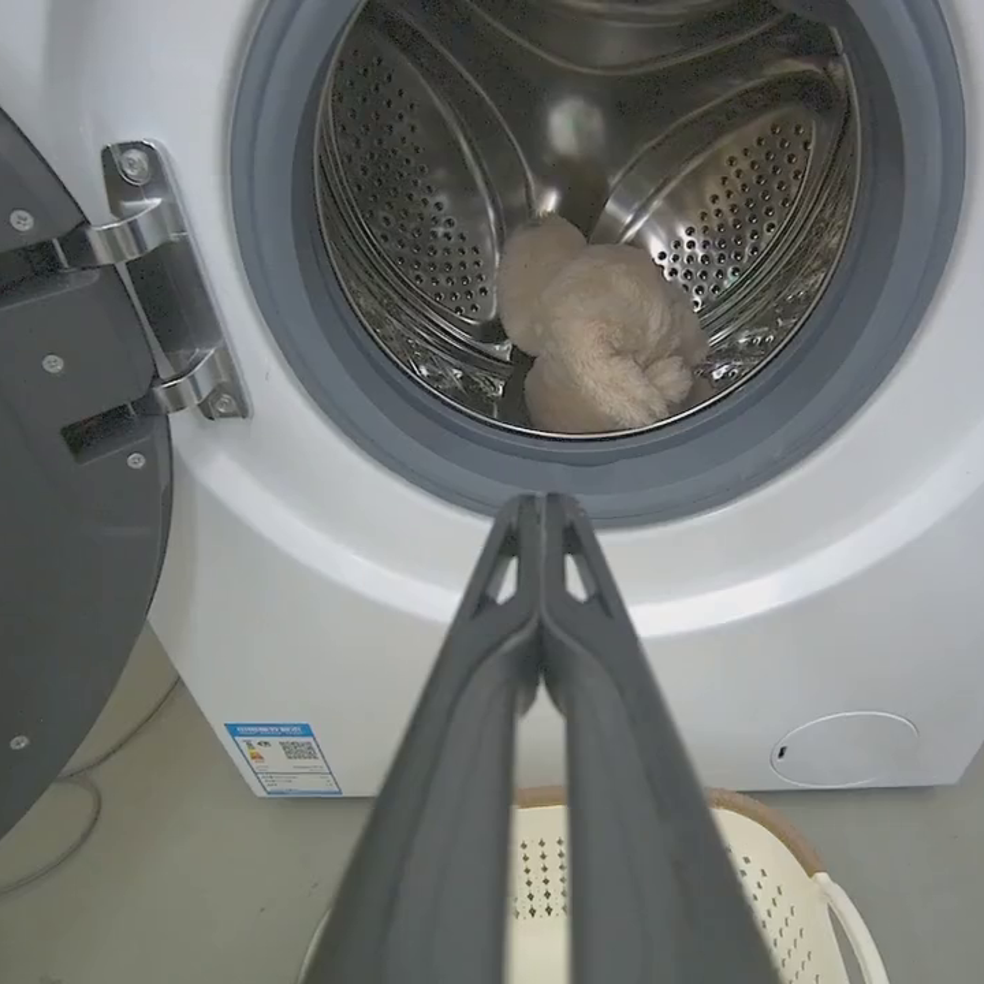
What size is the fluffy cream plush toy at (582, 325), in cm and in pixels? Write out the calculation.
Physical size ≈ 13.7 cm
Endpoints: (516, 345), (685, 295)
Size in pixels = √((685 - 516)² + (345 - 295)²) = 176 px
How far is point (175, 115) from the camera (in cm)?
28.7
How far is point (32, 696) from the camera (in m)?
0.32
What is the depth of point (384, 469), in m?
0.40
